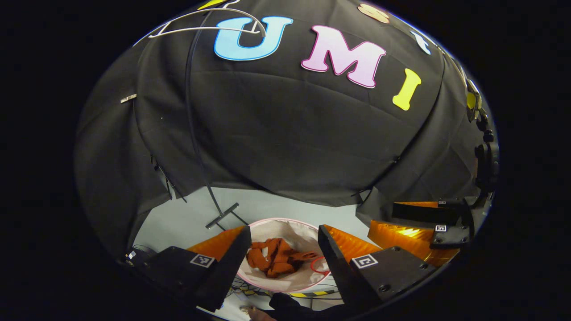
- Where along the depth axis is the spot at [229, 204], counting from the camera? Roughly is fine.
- Close to 41 in.
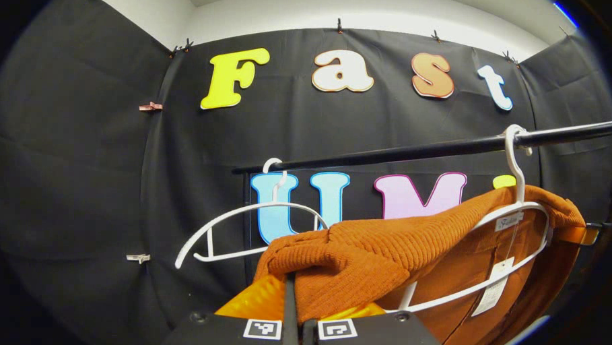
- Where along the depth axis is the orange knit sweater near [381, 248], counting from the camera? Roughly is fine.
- Close to 4 in.
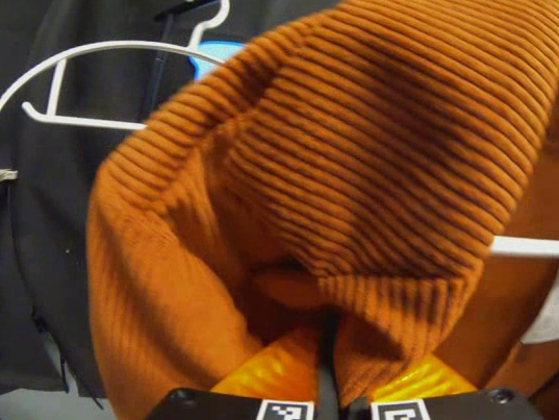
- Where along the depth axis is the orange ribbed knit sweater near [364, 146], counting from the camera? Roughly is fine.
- Close to 3 in.
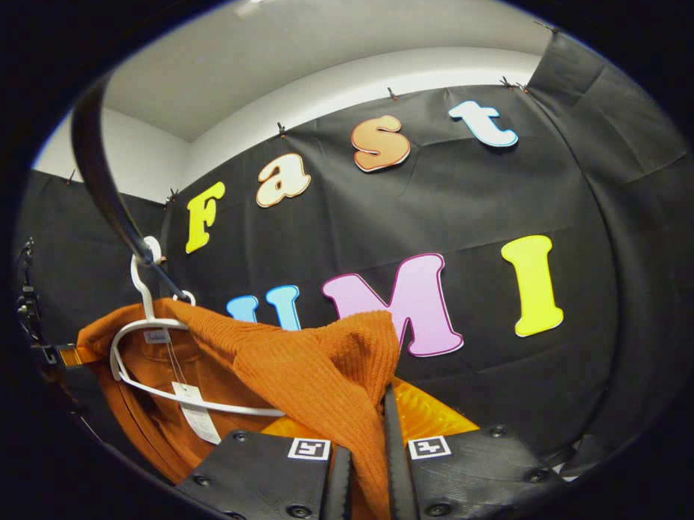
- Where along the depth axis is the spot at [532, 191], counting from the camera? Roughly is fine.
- Close to 21 in.
